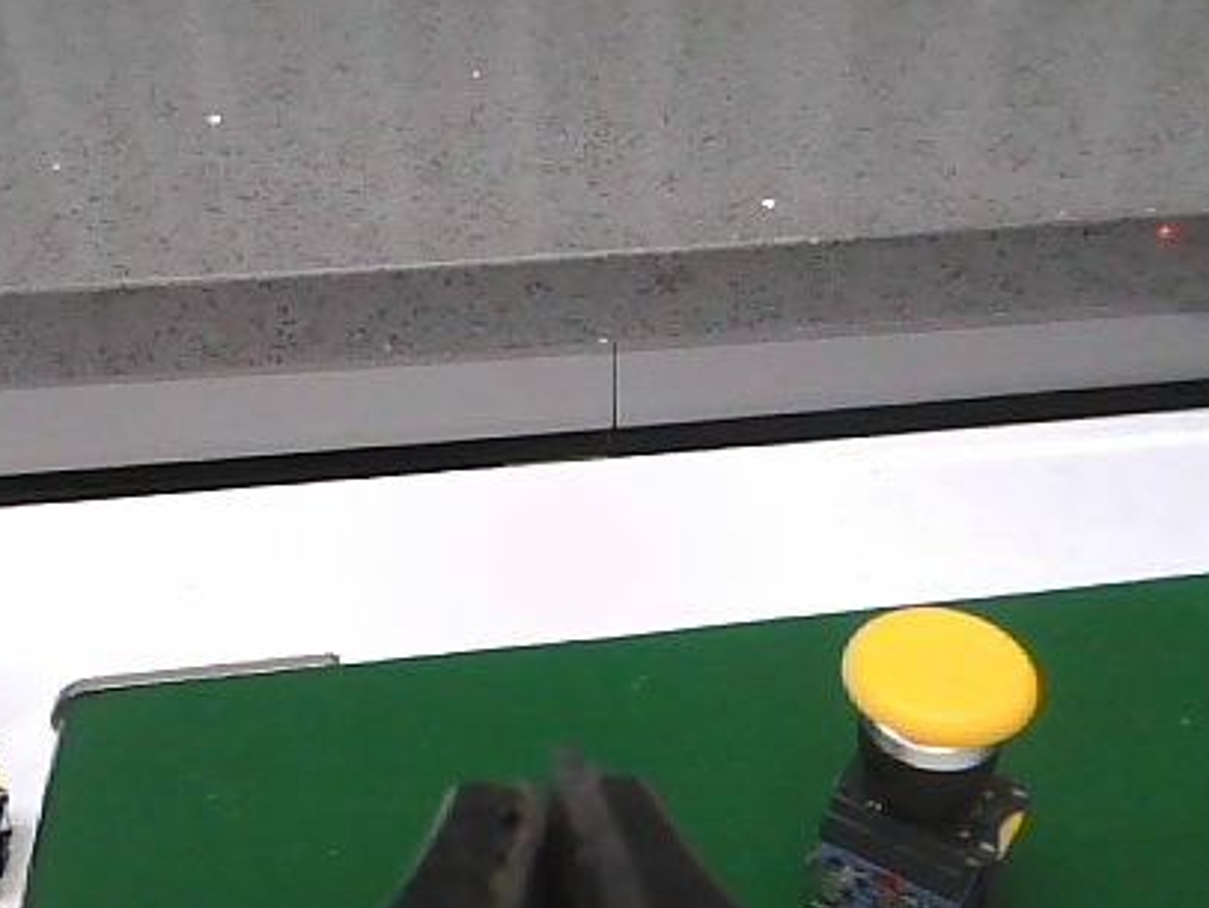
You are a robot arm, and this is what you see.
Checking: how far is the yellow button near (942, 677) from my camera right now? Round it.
30 centimeters

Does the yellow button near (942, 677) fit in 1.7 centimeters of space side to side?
No

